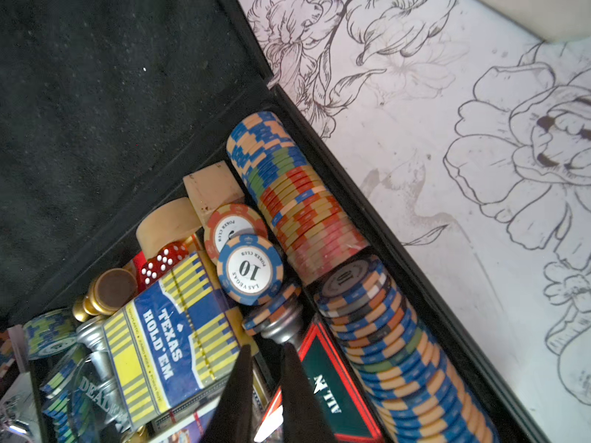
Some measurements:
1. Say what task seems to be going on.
The gripper seems to be reaching into an open case of poker gear, perhaps to pick up or put away an item.
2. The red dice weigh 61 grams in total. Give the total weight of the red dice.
61 grams
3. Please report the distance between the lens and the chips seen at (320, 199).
about 13.0cm
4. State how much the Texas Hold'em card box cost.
Can't tell the price from a photo.
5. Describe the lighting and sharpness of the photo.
The photo is dim and slightly soft, with the lower left fading into shadow.
